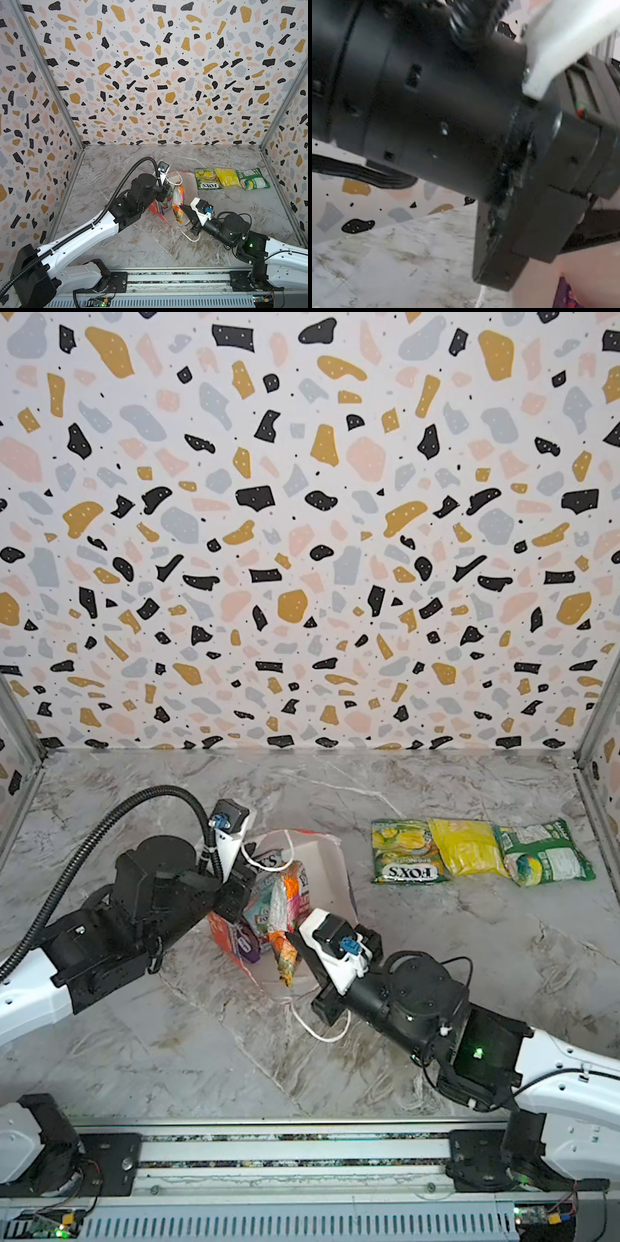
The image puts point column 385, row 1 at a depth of 136 millimetres.
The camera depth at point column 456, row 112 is 135 millimetres.
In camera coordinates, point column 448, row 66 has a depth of 134 millimetres.
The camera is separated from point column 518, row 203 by 127 millimetres.
